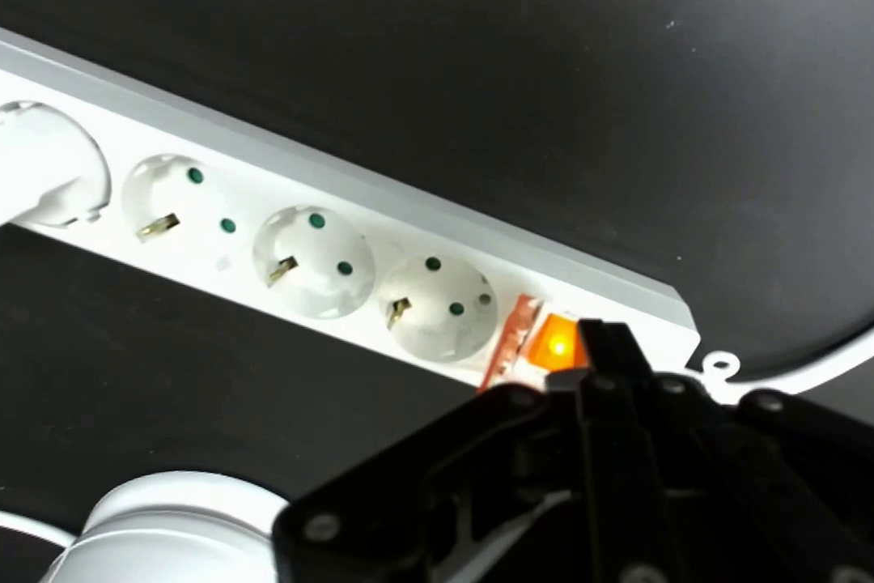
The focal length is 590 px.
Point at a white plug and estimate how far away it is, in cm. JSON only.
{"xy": [33, 169], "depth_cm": 17.1}
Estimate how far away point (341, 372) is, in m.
0.255
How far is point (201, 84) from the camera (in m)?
0.206
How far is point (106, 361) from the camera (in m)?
0.257
